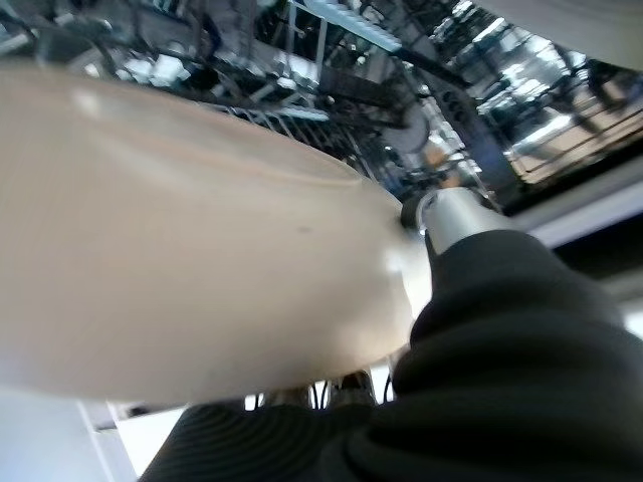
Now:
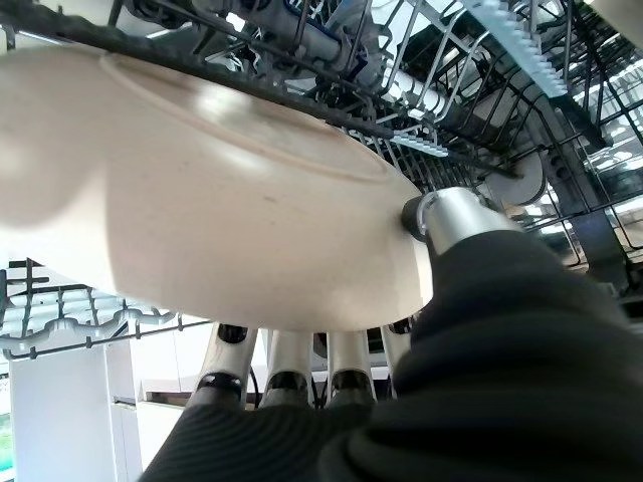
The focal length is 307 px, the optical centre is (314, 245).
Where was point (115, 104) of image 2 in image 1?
out of view
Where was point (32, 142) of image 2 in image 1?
out of view
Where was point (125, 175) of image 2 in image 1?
out of view
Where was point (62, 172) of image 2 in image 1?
out of view
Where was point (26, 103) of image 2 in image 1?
out of view
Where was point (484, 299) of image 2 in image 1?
on the gripper
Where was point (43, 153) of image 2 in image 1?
out of view
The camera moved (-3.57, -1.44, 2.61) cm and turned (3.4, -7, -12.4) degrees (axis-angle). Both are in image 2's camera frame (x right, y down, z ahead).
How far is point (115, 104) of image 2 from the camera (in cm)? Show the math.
Same point in image 1: out of view, so can't triangulate
Depth by eye ≈ 8.4 cm
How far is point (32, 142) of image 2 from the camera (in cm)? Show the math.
Same point in image 1: out of view, so can't triangulate
Depth by eye ≈ 7.5 cm
